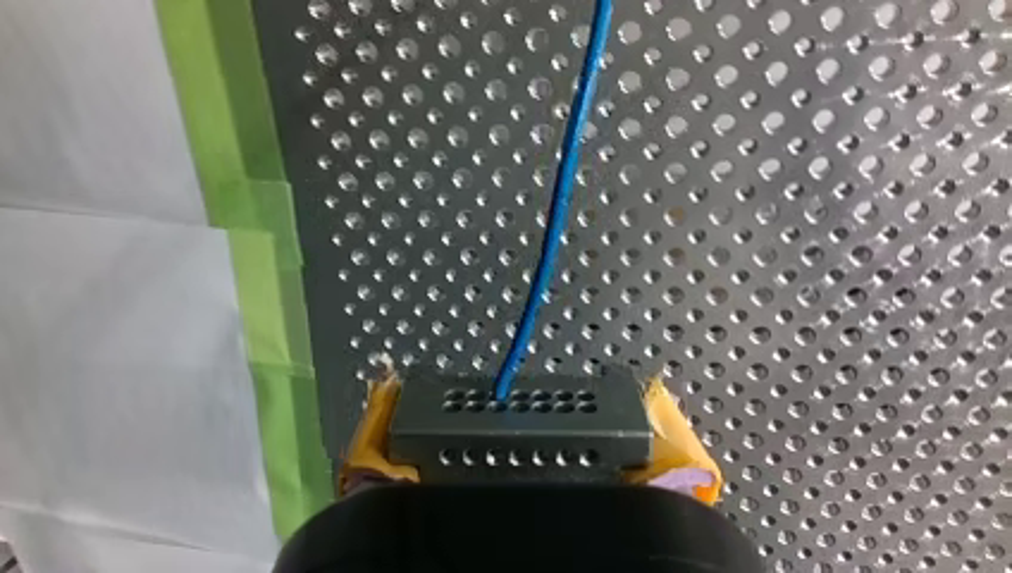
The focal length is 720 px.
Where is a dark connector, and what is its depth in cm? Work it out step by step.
Location: (521, 414)
Edges: (392, 424), (648, 424)
Apparent size = 648 - 392 = 256 px
Physical size ≈ 4.1 cm
Depth = focal length · physical size / apparent size = 720 · 4.1 / 256 = 11.5 cm
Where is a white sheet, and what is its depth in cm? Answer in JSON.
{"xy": [108, 297], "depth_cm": 42.8}
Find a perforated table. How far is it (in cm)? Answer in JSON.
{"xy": [810, 239], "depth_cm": 32.3}
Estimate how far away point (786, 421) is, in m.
0.360
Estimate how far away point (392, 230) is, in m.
0.365
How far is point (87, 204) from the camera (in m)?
0.402
